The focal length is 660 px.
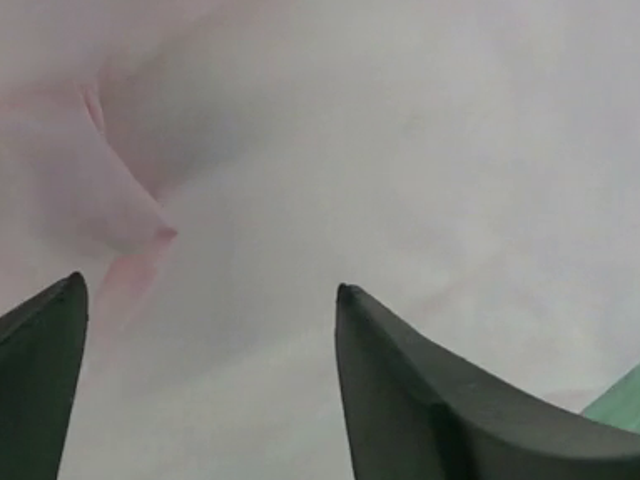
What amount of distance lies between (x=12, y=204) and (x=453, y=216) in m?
0.177

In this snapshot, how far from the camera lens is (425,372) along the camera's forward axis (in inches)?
3.79

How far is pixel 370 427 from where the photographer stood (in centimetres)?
11.7

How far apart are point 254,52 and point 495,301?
6.66 inches

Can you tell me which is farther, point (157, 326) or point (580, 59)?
point (580, 59)

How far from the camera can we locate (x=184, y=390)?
241mm

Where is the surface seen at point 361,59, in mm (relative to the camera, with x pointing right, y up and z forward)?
(15, 65, 237)

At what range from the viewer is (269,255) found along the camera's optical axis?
24.2 centimetres

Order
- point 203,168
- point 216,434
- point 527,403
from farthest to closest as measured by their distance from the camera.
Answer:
point 216,434, point 203,168, point 527,403

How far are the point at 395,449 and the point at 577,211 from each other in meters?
0.255

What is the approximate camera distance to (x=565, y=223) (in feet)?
1.062

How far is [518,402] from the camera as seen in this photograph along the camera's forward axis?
0.087 meters

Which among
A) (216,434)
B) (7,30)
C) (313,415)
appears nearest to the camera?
(7,30)

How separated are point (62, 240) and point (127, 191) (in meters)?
0.026

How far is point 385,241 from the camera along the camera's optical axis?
0.269m

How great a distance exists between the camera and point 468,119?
27.2cm

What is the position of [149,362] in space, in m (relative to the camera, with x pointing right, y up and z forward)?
(-0.061, -0.044, 0.229)

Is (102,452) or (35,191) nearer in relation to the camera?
(35,191)

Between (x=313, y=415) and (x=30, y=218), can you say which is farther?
(x=313, y=415)

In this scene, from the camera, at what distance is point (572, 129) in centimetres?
30.6

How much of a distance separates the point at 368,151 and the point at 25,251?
0.422ft

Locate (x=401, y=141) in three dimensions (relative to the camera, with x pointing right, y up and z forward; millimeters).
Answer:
(31, 38, 258)

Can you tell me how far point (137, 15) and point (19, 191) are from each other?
0.211 ft
